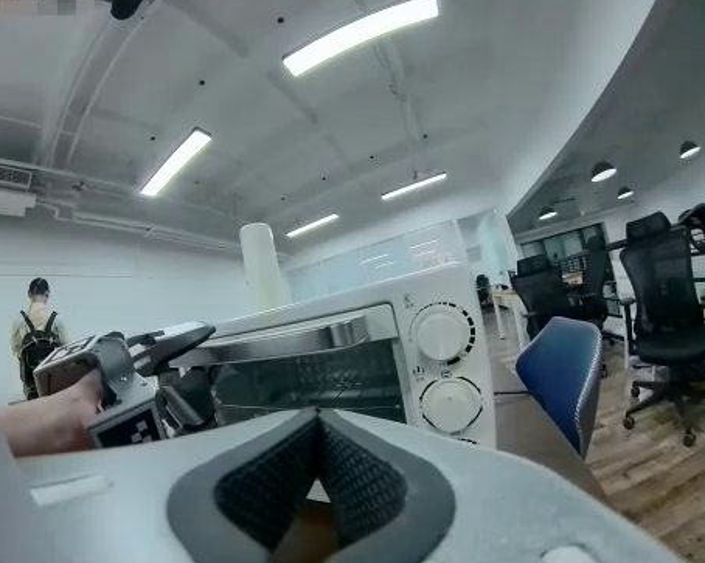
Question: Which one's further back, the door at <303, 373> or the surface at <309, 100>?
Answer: the surface at <309, 100>

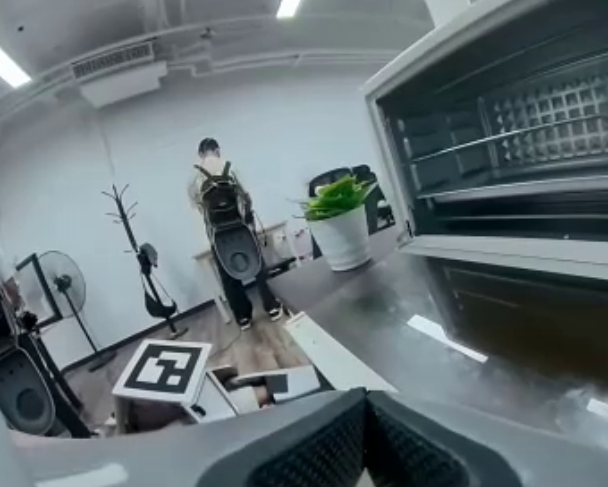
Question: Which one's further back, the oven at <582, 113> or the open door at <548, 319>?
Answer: the oven

